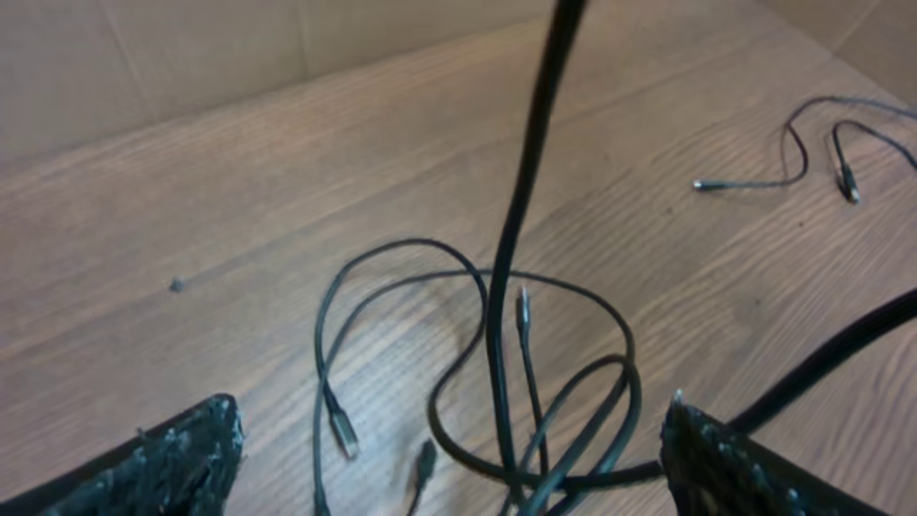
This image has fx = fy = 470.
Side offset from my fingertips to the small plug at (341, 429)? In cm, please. Left: 7.8 centimeters
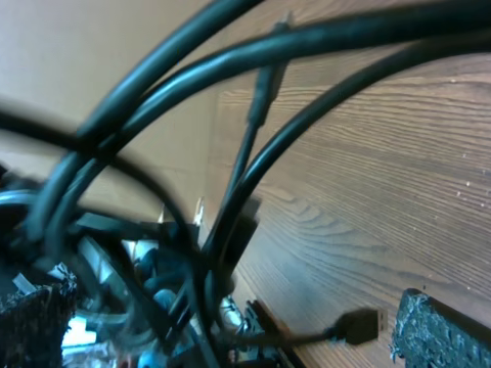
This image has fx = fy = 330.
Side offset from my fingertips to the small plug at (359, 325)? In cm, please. Right: 12.8 centimeters
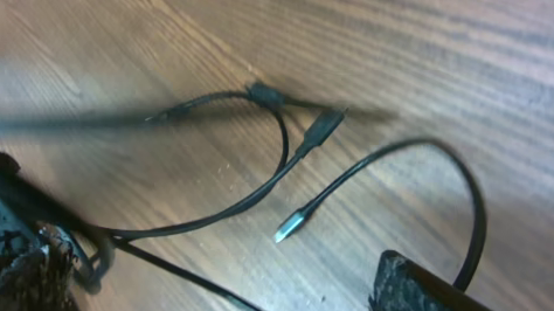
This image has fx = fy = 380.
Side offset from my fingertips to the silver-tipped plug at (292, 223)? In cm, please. Right: 5.2 centimeters
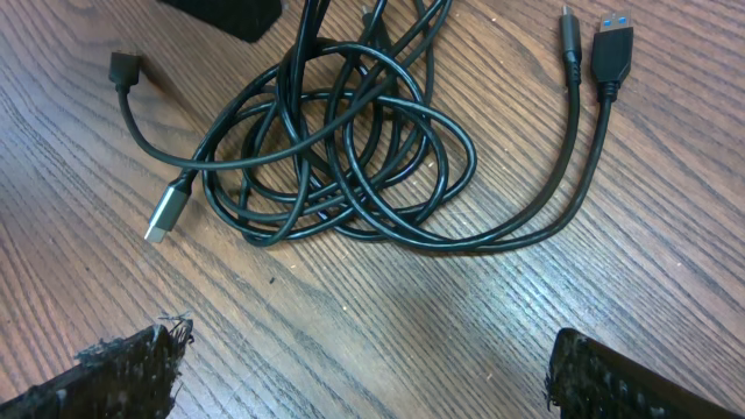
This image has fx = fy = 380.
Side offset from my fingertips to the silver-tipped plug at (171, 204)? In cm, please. Left: 9.8 centimeters
